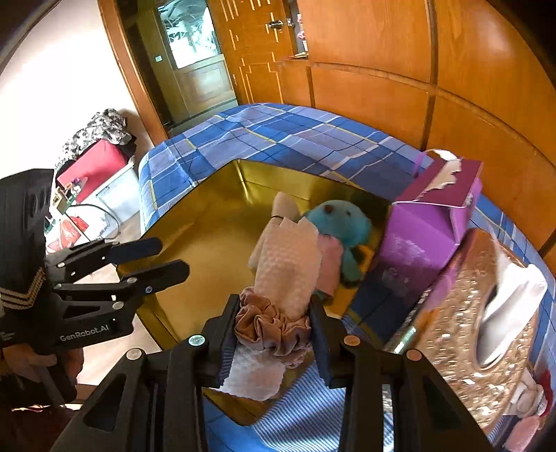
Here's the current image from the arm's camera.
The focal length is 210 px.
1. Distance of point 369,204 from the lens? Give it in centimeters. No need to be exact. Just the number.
25
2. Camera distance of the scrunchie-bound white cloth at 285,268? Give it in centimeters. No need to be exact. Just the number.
12
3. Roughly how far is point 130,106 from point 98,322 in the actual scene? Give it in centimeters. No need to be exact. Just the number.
178
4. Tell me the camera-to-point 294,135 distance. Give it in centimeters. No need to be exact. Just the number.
47
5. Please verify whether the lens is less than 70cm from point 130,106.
no
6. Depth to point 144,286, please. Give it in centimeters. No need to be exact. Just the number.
12
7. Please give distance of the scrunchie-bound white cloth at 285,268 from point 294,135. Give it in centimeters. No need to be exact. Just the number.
45
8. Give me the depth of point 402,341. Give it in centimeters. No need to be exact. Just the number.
11
